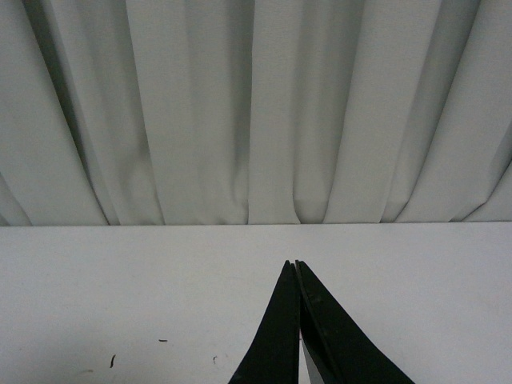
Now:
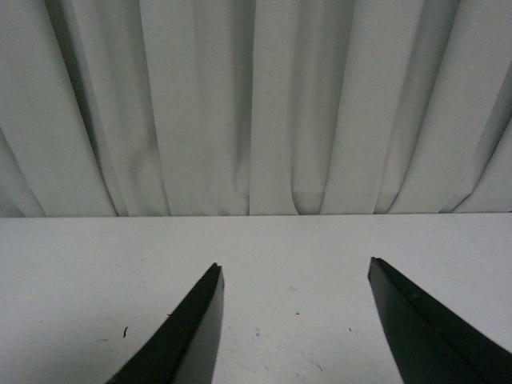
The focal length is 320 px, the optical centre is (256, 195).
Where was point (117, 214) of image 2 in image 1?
[108, 223]
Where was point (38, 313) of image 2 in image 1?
[19, 337]
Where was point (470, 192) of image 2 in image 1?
[484, 200]
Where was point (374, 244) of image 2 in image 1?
[380, 256]
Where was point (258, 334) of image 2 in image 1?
hidden
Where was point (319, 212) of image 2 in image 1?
[322, 221]
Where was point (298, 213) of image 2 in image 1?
[300, 222]
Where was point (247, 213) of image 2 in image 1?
[246, 222]
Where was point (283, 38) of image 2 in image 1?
[285, 36]
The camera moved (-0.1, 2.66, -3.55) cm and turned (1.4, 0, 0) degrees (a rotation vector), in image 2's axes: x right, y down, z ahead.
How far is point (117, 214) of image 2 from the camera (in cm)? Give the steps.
Same point in image 1: (108, 223)
Lens distortion: small
With the camera's turn undone = (108, 223) rotated by (-1.4, 0, 0) degrees = (108, 231)
Parallax in y = 231 - 214 = 17 px
Pixels from centre = 231 - 195 = 36 px
Depth = (focal length * move down - pixels from centre * move ahead) / parallax = (320 * 2.66 - 36 * (-3.55)) / 17 = (851.2 - (-127.8)) / 17 = 979 / 17 = 57.6 cm
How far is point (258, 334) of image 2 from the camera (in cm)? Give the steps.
Same point in image 1: hidden, so can't triangulate
Depth by eye ≈ 37.4 cm
